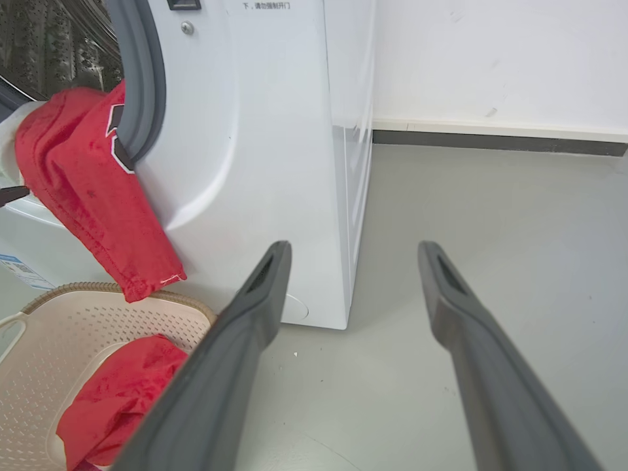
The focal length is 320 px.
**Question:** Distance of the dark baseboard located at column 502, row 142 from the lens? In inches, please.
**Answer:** It's about 32.2 inches away.

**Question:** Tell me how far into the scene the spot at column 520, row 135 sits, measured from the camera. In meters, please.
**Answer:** The depth is 0.782 meters.

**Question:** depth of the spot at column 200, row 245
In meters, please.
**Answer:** Its depth is about 0.416 meters.

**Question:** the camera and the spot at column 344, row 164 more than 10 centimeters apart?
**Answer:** yes

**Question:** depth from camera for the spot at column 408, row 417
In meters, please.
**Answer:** 0.457 meters.

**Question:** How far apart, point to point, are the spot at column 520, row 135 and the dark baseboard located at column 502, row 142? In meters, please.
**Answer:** I'd say 0.048 meters.

